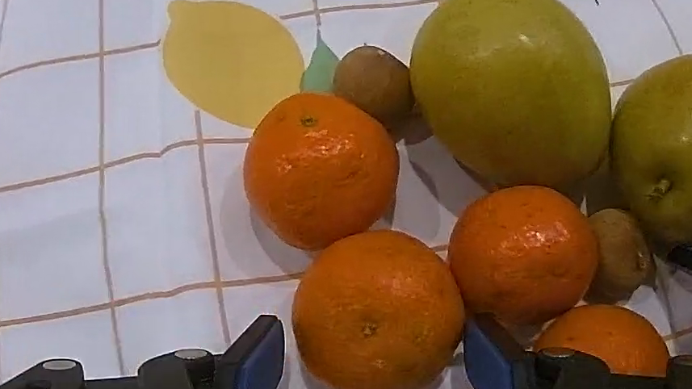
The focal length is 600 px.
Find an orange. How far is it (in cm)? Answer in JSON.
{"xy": [378, 312], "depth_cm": 14.6}
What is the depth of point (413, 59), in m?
0.177
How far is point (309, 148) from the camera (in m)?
0.162
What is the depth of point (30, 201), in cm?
18.8
